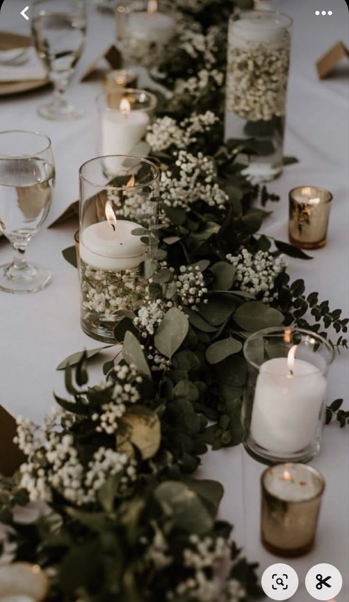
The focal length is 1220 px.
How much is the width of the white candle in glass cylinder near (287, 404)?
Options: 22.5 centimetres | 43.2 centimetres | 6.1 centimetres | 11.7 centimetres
6.1 centimetres
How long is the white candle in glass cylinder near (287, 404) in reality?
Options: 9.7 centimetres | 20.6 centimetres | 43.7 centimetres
9.7 centimetres
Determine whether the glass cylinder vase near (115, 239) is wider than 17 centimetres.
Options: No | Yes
No
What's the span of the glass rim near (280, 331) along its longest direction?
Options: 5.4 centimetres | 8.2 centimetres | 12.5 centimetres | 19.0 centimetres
8.2 centimetres
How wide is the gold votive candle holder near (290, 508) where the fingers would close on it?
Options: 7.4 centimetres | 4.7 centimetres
4.7 centimetres
